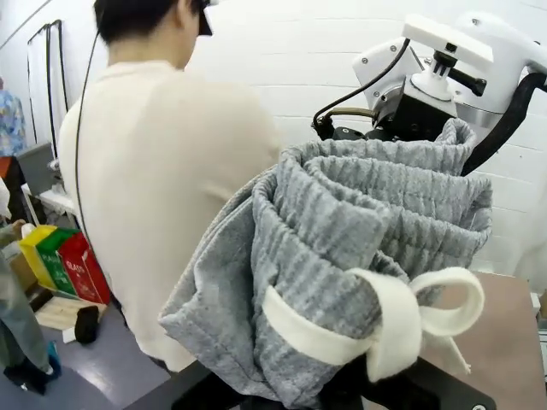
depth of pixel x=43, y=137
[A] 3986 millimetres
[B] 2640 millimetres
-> [B] 2640 millimetres
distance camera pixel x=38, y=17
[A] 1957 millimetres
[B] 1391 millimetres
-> [A] 1957 millimetres
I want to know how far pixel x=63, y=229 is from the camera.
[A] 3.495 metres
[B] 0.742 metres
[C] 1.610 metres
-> [C] 1.610 metres
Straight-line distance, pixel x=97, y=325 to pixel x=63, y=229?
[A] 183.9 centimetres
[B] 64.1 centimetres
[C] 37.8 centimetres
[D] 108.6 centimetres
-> [B] 64.1 centimetres
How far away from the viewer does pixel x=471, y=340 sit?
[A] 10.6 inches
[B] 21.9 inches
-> [B] 21.9 inches
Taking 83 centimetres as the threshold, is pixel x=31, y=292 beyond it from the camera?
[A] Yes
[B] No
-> [A] Yes
